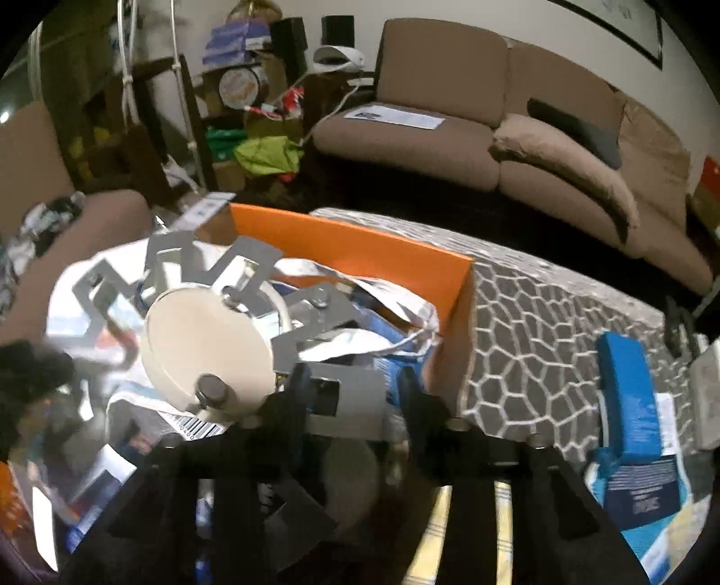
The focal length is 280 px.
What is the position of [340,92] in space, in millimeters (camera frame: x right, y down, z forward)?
(-45, -746, 799)

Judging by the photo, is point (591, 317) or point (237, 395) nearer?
point (237, 395)

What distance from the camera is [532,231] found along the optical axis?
0.720 meters

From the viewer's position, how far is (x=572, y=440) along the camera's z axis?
7.00 inches

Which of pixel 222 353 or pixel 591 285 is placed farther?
pixel 591 285

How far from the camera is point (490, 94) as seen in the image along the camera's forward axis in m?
0.865

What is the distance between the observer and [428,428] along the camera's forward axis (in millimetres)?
78

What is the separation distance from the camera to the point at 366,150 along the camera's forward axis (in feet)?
2.474

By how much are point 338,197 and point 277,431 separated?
0.988 metres

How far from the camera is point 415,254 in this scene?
21.0 centimetres

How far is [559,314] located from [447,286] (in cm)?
19.2

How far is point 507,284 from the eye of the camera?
308mm

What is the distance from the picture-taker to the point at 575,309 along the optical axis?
11.07 inches

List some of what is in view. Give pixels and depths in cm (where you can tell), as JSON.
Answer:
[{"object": "orange box", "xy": [351, 252], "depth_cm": 23.1}, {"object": "grey patterned cover", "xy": [540, 324], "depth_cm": 26.8}, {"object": "brown sofa", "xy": [450, 135], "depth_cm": 71.4}, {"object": "round cream disc", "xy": [207, 342]}, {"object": "blue box", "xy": [626, 383]}]

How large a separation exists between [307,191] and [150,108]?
0.929 metres

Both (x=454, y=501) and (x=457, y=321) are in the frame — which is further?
(x=457, y=321)

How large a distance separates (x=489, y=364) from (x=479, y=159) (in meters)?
0.677

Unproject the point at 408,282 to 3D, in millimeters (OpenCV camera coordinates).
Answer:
(46, -14, 230)
